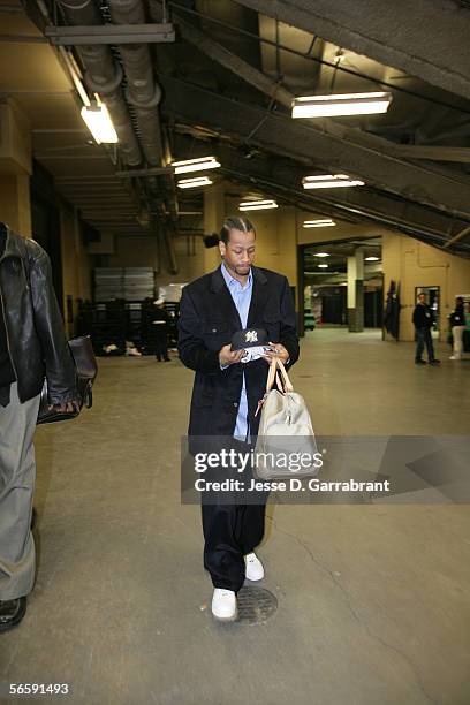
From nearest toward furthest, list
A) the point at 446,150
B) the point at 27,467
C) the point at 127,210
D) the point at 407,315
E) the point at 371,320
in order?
the point at 27,467 → the point at 446,150 → the point at 127,210 → the point at 407,315 → the point at 371,320

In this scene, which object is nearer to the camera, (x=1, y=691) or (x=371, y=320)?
(x=1, y=691)

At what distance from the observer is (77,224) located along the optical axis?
13.5 meters

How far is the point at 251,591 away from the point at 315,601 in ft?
0.87

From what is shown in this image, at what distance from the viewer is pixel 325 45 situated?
659 centimetres

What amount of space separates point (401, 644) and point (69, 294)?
12.0m

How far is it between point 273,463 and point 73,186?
10.1m

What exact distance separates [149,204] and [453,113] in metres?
7.54

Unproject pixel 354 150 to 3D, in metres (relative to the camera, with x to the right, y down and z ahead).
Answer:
(1.87, -3.16, 7.88)

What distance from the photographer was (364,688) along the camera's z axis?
1.56 meters

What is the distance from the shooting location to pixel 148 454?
410cm

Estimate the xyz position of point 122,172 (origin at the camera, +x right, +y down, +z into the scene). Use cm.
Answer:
(-198, -318, 888)

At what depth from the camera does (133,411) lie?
583 centimetres

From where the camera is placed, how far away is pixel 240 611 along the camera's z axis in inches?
77.6

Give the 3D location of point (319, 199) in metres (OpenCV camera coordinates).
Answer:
(2.01, -3.62, 11.96)

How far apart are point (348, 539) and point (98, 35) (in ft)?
14.2

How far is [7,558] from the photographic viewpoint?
191 cm

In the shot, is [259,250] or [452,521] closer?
[452,521]

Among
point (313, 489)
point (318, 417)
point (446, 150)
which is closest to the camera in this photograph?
point (313, 489)

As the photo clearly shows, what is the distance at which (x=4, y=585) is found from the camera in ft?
6.18

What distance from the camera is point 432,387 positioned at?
7.17m

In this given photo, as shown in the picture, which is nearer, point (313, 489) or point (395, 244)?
point (313, 489)

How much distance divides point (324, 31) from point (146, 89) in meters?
2.07
